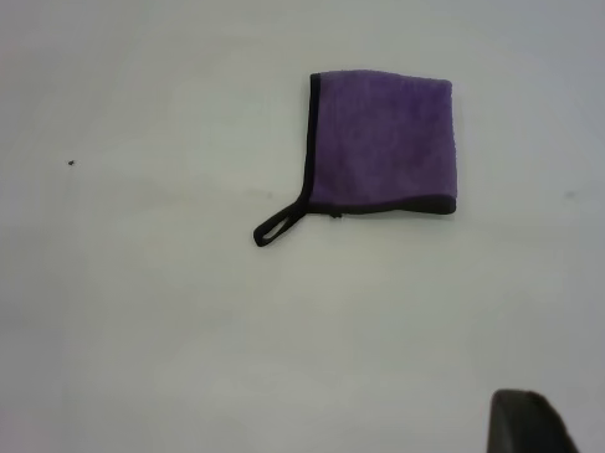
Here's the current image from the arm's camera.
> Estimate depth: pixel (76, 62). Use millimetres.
Depth: 620 mm.
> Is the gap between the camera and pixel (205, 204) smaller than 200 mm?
No
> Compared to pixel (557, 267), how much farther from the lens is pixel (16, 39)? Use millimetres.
Pixel (16, 39) is 98 mm farther back.
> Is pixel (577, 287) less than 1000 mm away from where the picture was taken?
Yes
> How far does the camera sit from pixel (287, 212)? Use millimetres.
Estimated at 547 mm.
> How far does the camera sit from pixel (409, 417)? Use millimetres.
Approximately 476 mm.
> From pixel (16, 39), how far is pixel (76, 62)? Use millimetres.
About 58 mm apart.
